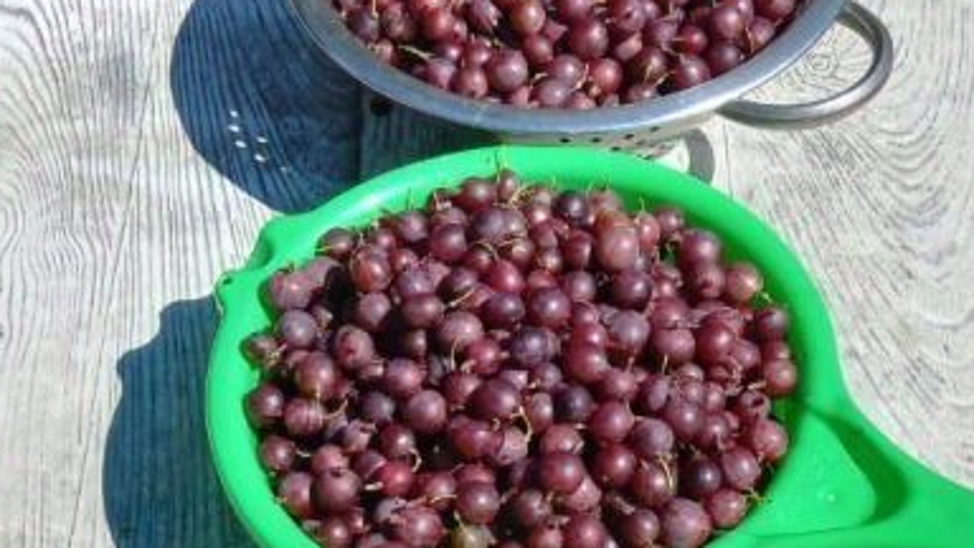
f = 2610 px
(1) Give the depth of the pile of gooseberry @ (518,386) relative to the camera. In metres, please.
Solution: 0.902
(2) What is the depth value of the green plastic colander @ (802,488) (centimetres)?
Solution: 89.4
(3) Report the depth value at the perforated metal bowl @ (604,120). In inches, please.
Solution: 38.0
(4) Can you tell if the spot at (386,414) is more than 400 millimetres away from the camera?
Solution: Yes.
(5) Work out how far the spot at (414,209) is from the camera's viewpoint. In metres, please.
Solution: 0.967
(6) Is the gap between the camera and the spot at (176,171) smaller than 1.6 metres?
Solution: Yes.
